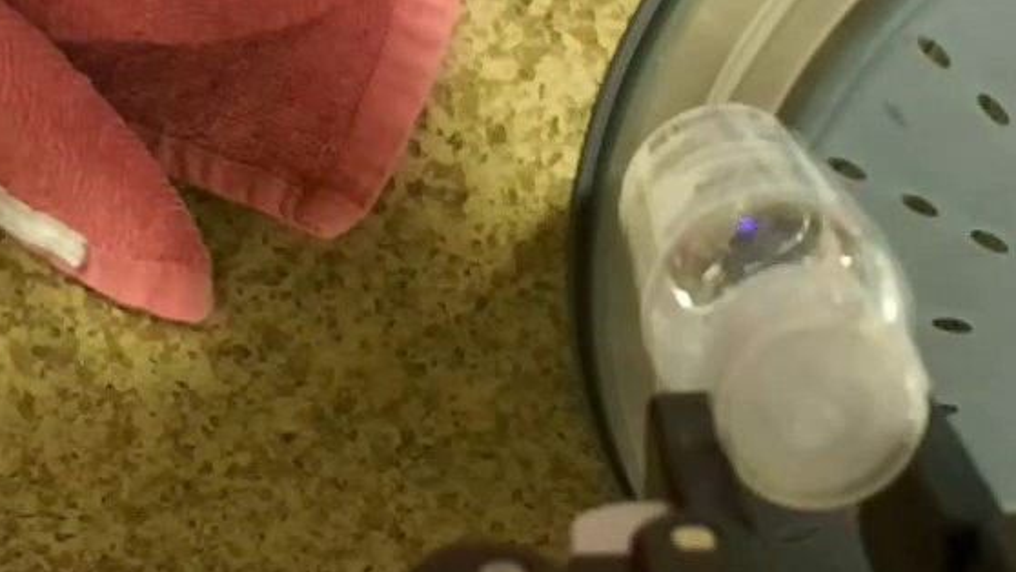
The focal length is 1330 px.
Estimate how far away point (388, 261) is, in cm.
32.7
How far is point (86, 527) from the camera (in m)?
0.35
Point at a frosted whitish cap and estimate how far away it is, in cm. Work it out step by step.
Location: (827, 416)
Edges: (717, 423), (927, 388)
Apparent size = √((927 − 717)² + (423 − 388)²) = 213 px
Real size ≈ 2.4 cm
Depth = focal length × real size ÷ apparent size = 1330 × 2.4 ÷ 213 = 15.0 cm
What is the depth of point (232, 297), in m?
0.33
